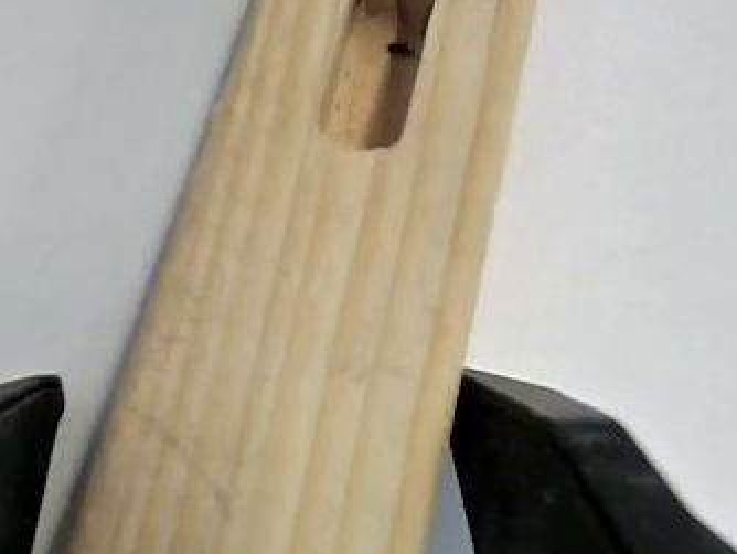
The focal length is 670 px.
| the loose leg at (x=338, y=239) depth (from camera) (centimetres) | 9.1 |
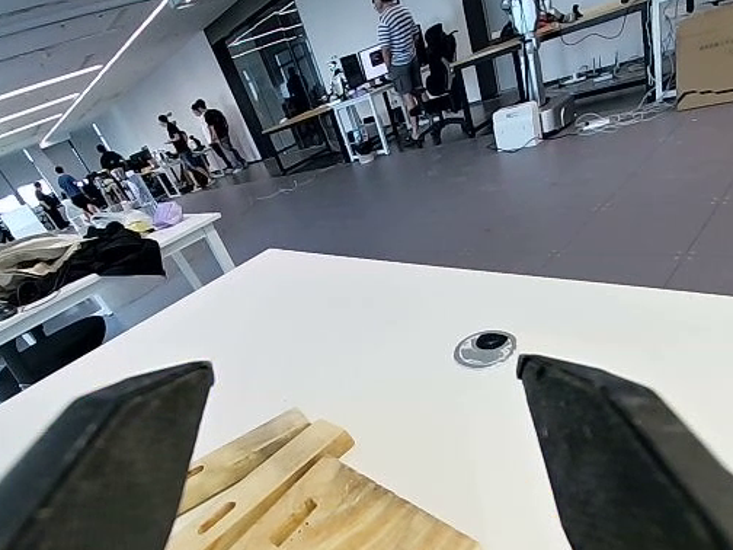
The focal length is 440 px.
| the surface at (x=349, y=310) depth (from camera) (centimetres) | 57.6 |
